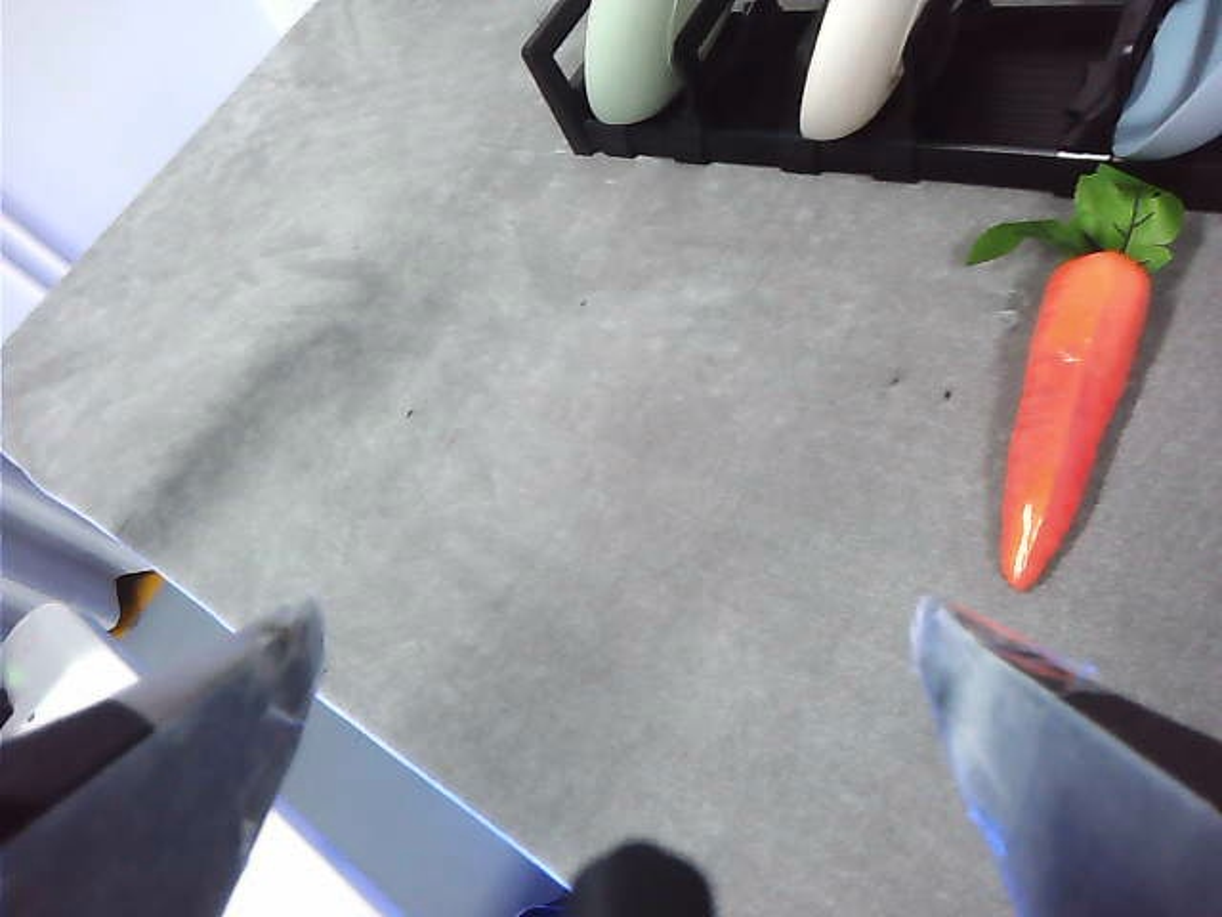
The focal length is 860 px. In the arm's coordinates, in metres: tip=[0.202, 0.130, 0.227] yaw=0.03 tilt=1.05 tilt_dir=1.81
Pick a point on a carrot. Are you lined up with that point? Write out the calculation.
Carrot: at (1127, 220)
Where the gripper would land if lowered straight down: (832, 888)
Offset right in the picture ≈ 0.160 m
Offset up in the picture ≈ 0.234 m
Picture right, in the arm's axes = (cos(yaw), sin(yaw)) = (cos(0.03), sin(0.03)) = (1.000, 0.030)
Picture up, in the arm's axes = (-sin(yaw), cos(yaw)) = (-0.030, 1.000)
Move = offset right × picture right + offset up × picture up = 0.160 × (1.000, 0.030) + 0.234 × (-0.030, 1.000) = (0.153, 0.239) m
Goal = tip + move = (0.202, 0.130) + (0.153, 0.239) = (0.355, 0.369) m
Length of the move = √(0.153² + 0.239²) = 0.284 m
Lined up (within 0.02 m)? 0.284 ≥ 0.02, so no
